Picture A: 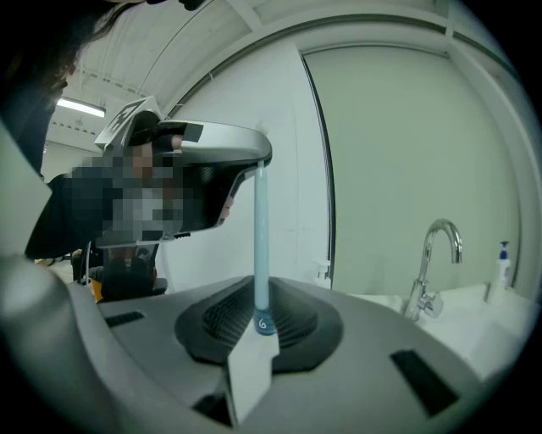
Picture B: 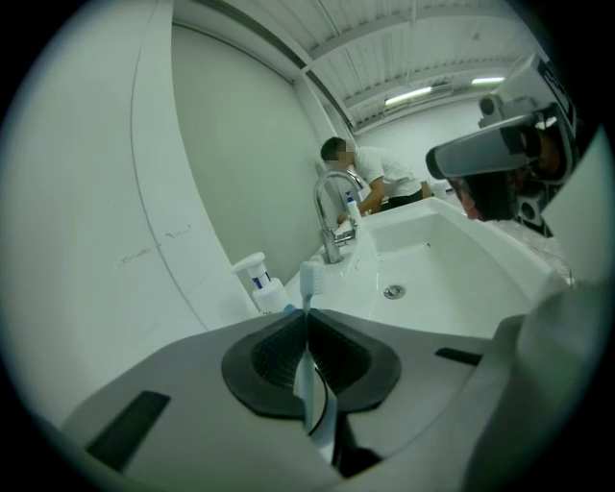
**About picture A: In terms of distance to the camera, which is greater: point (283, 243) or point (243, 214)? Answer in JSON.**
{"answer": "point (243, 214)"}

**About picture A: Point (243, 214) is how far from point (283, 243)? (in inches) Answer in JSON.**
{"answer_in": 8.3}

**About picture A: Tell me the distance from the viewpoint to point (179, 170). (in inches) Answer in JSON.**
{"answer_in": 3.9}

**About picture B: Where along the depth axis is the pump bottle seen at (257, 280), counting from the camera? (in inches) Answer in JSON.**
{"answer_in": 8.0}

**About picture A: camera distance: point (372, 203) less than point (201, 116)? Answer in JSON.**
{"answer": true}

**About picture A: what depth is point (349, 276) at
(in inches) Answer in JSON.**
{"answer_in": 17.6}

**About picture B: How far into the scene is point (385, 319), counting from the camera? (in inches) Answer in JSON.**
{"answer_in": 12.3}

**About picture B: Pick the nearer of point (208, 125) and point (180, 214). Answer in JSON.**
{"answer": "point (180, 214)"}

